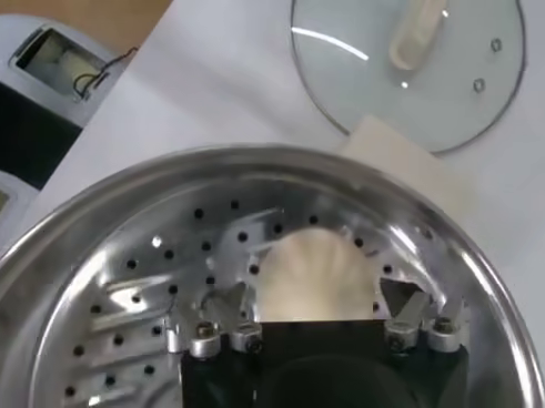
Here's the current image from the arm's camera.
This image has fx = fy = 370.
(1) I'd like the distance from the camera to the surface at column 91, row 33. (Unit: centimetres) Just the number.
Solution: 106
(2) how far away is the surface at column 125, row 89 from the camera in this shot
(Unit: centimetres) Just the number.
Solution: 41
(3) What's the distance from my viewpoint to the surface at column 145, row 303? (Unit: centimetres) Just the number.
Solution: 27
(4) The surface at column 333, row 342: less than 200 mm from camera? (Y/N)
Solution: Y
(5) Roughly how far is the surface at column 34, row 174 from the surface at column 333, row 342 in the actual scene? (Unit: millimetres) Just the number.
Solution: 931
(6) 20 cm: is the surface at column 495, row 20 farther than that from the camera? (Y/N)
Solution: Y
